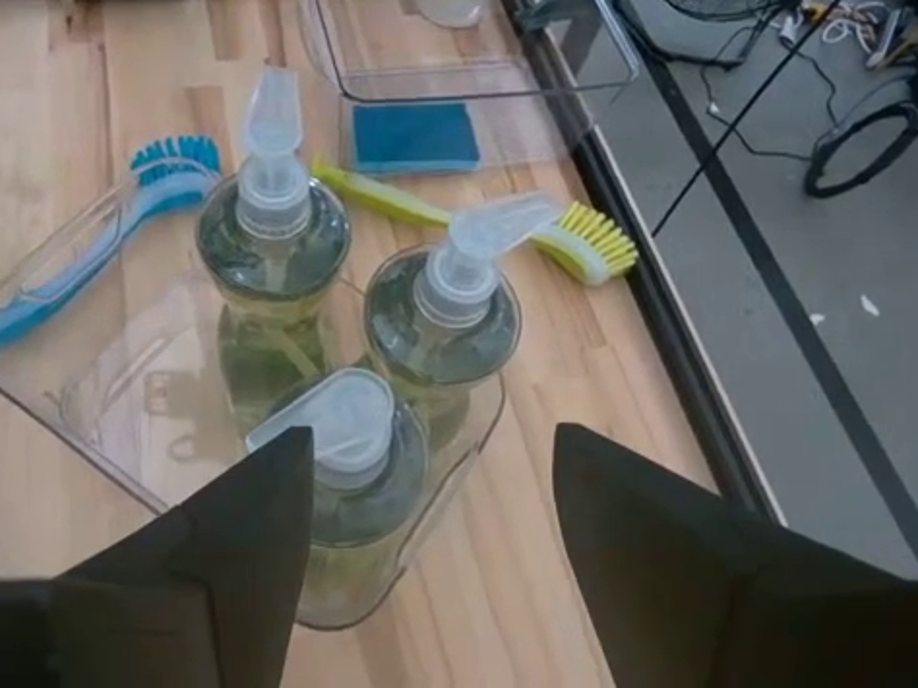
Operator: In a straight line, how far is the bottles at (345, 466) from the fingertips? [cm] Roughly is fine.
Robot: about 8 centimetres
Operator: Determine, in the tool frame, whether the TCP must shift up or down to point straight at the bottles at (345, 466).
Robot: down
